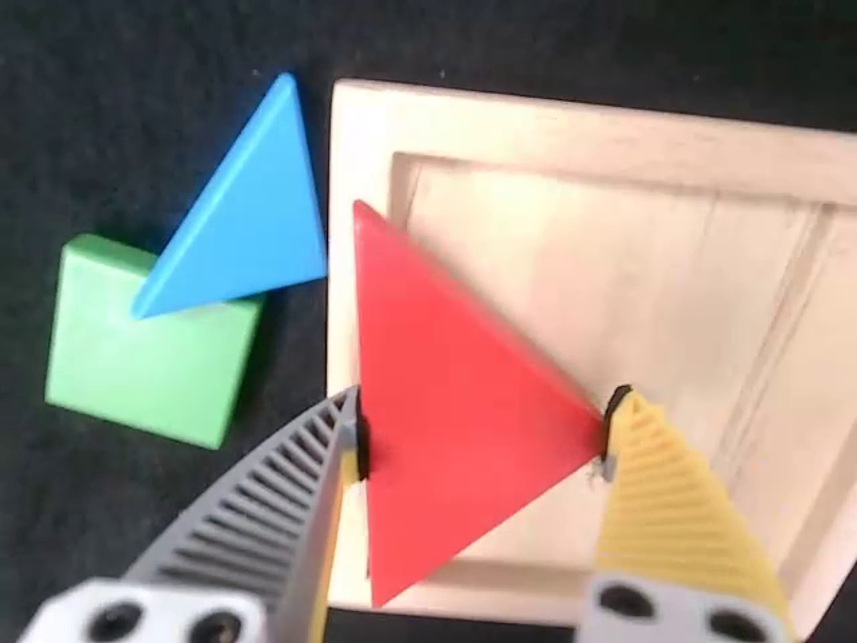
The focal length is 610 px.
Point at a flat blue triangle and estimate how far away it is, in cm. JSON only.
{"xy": [248, 215], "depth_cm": 10.4}
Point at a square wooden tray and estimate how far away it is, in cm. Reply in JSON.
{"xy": [603, 134], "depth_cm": 9.9}
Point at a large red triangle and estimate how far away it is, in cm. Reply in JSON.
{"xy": [442, 402], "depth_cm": 10.9}
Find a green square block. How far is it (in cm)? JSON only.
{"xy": [147, 342], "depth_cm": 11.0}
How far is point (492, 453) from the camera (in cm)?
11.5
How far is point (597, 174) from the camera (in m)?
0.102
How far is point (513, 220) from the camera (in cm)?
10.9
